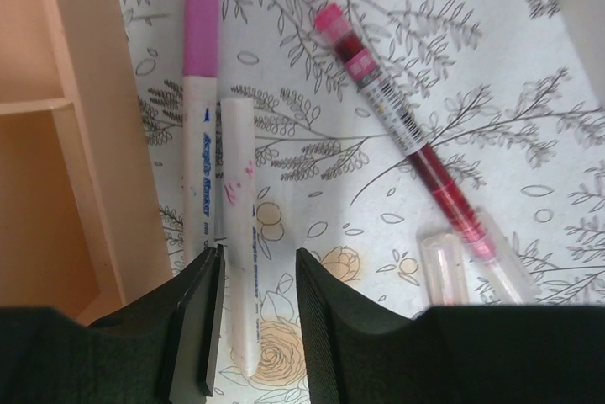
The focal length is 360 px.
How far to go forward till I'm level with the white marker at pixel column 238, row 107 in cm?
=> The forward distance from the fingertips along the tool axis to the white marker at pixel column 238, row 107 is 3.1 cm.
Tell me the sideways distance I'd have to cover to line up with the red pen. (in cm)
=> The lateral move that lines the hand up with the red pen is 10.3 cm to the right.
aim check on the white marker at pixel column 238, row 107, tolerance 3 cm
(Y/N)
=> N.
